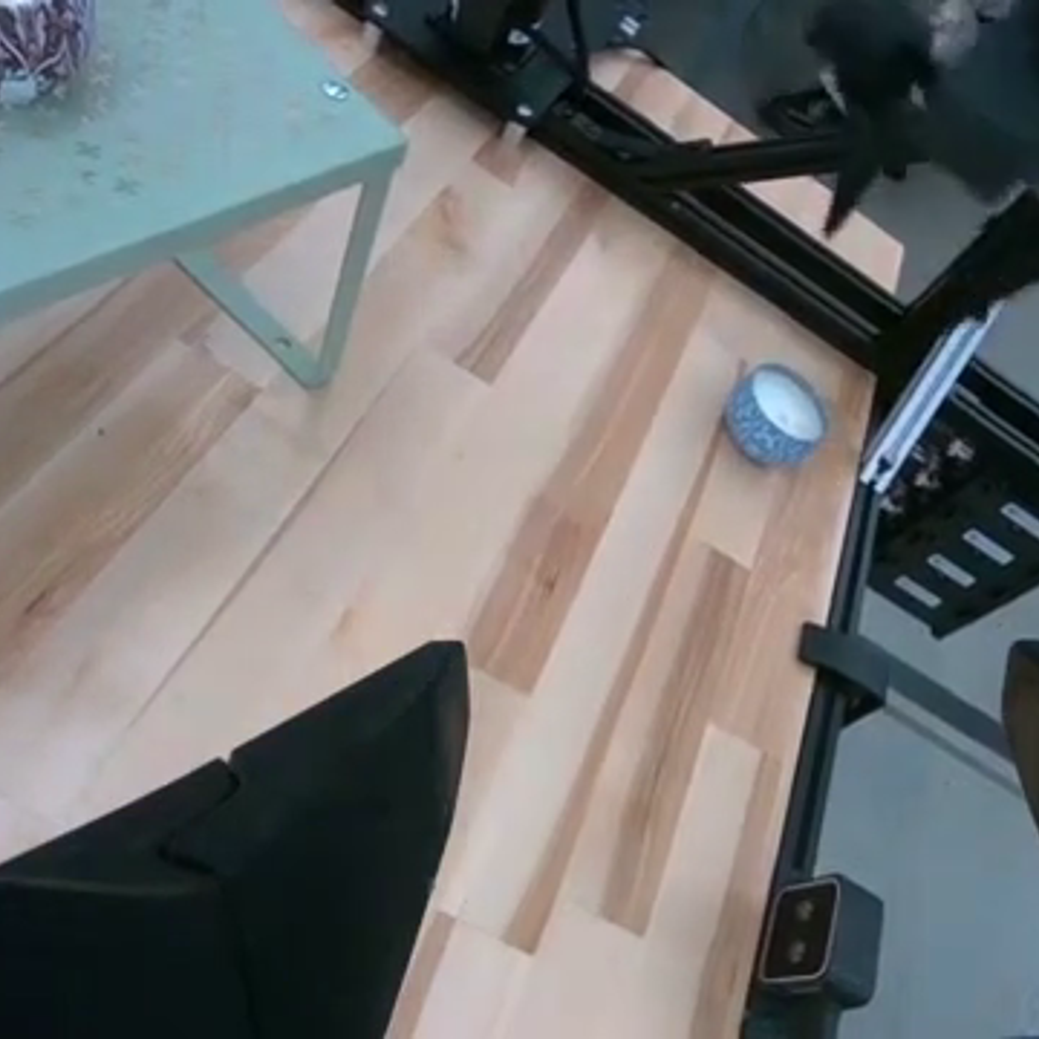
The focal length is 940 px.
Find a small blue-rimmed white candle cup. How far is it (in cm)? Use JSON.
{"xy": [777, 422], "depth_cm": 65.1}
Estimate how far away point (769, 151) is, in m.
0.678
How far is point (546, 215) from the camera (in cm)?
71.5
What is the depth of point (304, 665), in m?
0.437
